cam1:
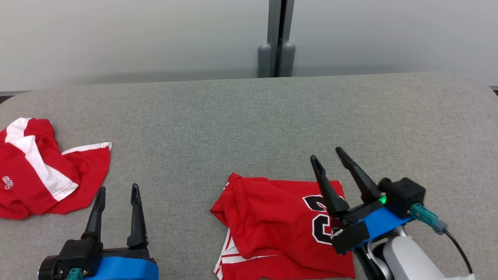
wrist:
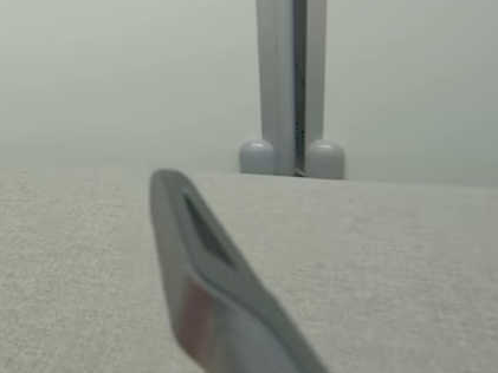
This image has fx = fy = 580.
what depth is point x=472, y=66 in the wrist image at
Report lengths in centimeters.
63.3 cm.
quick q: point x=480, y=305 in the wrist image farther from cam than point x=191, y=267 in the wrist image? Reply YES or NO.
YES.
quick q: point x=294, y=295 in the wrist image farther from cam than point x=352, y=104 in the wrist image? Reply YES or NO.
NO.
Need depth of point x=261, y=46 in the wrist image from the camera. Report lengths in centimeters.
64.4 cm.
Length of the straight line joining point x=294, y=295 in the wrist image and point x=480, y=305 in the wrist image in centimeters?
7.7 cm.
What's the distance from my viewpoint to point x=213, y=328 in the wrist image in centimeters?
8.2 cm.
